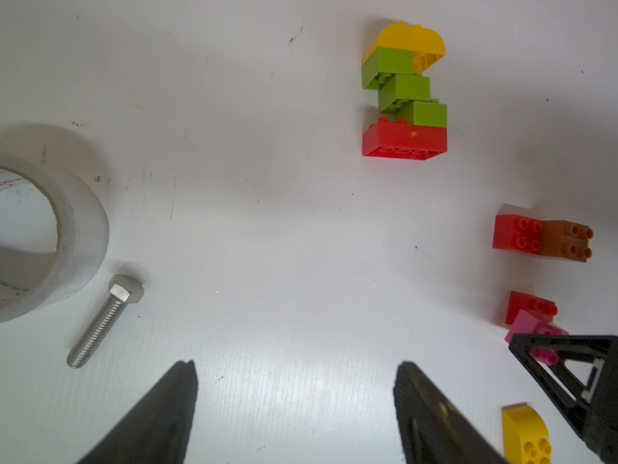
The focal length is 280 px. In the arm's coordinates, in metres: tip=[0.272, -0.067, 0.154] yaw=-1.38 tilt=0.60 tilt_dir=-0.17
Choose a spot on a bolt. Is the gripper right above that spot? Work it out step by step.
Bolt: pixel (126, 291)
Going straight down, the gripper lands at: (255, 297)
Offset right in the image ≈ -0.092 m
Offset up in the image ≈ 0.011 m
Image right, in the arm's axes = (cos(yaw), sin(yaw)) = (cos(-1.38), sin(-1.38)) = (0.190, -0.982)
Image up, in the arm's axes = (-sin(yaw), cos(yaw)) = (0.982, 0.190)
Move = offset right × image right + offset up × image up = -0.092 × (0.190, -0.982) + 0.011 × (0.982, 0.190) = (-0.007, 0.092) m
New position = tip + move = (0.272, -0.067) + (-0.007, 0.092) = (0.265, 0.025) m
Length of the move = √((-0.007)² + 0.092²) = 0.092 m
Lined up (within 0.02 m)? 0.092 ≥ 0.02, so no
